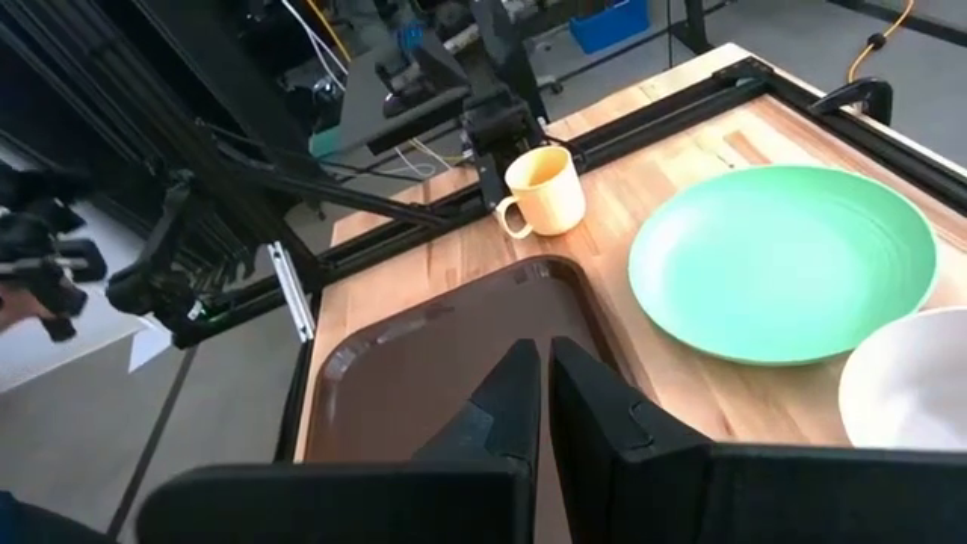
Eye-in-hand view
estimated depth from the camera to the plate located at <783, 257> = 0.480 m
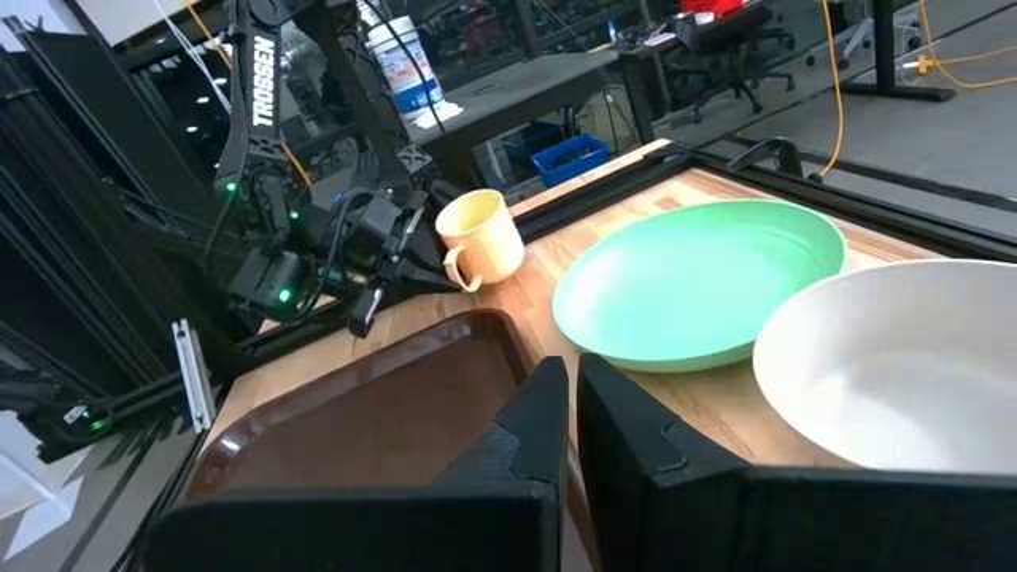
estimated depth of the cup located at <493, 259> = 0.615 m
